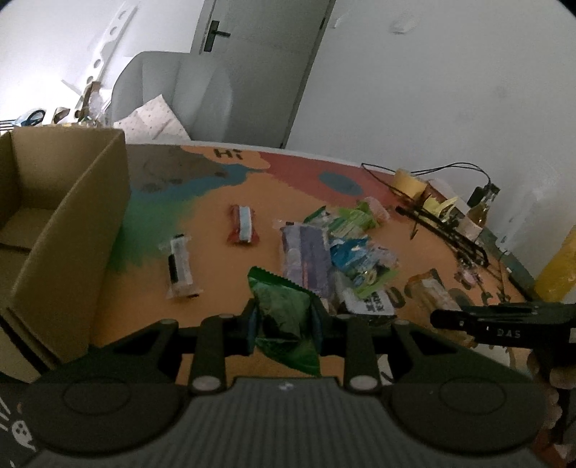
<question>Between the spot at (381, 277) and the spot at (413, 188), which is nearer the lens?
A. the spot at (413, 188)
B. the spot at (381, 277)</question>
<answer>B</answer>
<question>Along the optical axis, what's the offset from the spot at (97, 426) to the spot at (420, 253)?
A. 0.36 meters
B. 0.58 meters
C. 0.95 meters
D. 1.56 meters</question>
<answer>A</answer>
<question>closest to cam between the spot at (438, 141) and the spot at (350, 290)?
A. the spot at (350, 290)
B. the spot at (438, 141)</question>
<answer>A</answer>
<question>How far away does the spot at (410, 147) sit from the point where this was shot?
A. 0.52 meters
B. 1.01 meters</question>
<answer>B</answer>
